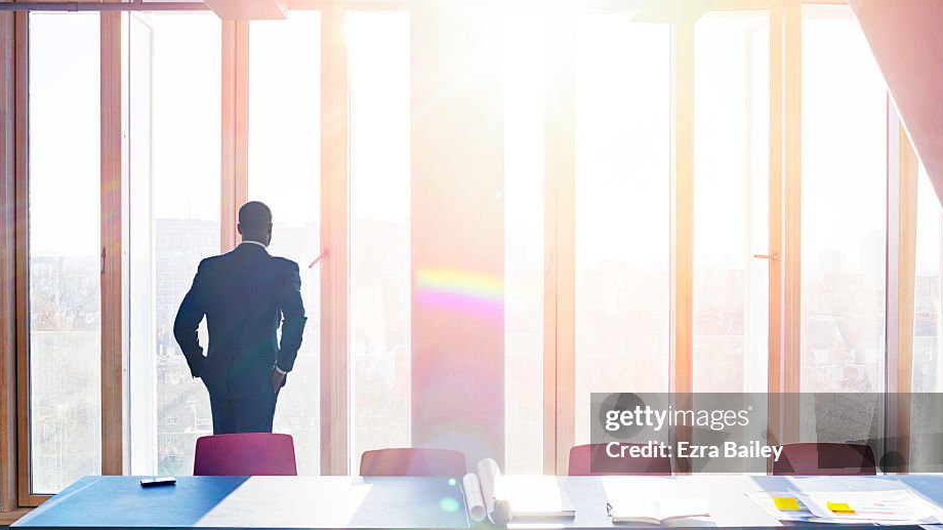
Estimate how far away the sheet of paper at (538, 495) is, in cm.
253.8
